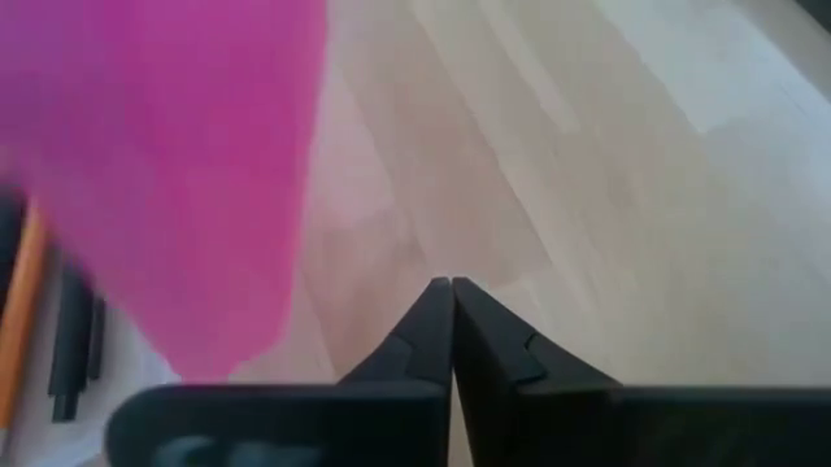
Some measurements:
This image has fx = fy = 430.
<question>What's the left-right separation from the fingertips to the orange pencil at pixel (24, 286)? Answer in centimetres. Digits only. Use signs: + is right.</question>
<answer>-15.8</answer>
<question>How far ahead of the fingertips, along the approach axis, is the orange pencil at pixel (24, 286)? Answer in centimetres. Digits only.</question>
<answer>4.5</answer>
